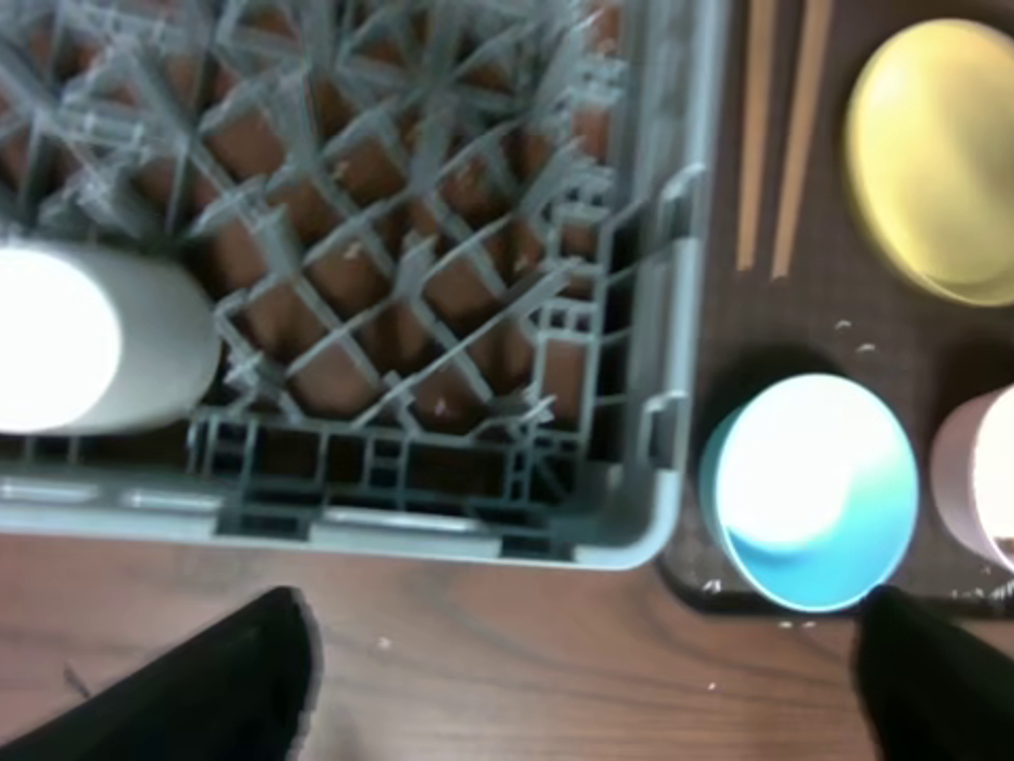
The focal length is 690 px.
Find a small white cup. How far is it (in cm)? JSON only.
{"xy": [53, 337], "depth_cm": 21.0}
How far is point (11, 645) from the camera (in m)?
0.28
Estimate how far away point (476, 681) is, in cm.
34.1
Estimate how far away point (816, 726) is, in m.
0.40
